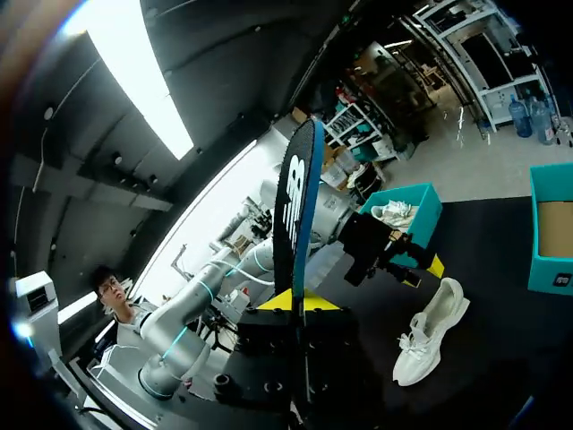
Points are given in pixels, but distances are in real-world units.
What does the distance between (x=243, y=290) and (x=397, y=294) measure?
2947 millimetres

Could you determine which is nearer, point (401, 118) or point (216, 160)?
point (401, 118)

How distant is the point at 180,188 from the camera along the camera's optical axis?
4106 mm

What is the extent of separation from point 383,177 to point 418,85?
3.365 m

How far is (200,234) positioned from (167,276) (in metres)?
1.519

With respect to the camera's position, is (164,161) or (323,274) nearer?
(323,274)

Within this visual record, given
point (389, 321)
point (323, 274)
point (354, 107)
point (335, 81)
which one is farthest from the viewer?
point (354, 107)

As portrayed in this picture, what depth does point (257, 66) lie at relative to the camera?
9.317 feet

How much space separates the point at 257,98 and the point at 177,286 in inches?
211.72

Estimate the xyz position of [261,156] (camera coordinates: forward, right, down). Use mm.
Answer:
(4759, -993, -1716)

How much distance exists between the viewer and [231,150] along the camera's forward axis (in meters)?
4.502

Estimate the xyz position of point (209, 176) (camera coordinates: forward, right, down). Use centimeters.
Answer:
(434.6, -228.1, -114.1)

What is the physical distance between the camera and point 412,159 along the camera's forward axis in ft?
8.972

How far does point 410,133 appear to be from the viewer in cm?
285.9

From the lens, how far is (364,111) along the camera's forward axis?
282.4 centimetres

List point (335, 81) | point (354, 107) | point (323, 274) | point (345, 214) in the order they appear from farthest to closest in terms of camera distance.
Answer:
point (354, 107)
point (335, 81)
point (323, 274)
point (345, 214)

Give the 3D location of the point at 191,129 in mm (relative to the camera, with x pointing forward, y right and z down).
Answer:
(3063, -2208, -1864)

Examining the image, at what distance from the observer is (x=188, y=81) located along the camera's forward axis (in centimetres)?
188.4

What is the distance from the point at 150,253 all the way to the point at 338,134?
5541 millimetres

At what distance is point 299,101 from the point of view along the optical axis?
13.953ft

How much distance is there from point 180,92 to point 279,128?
3216 millimetres

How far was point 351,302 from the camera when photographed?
0.691 metres
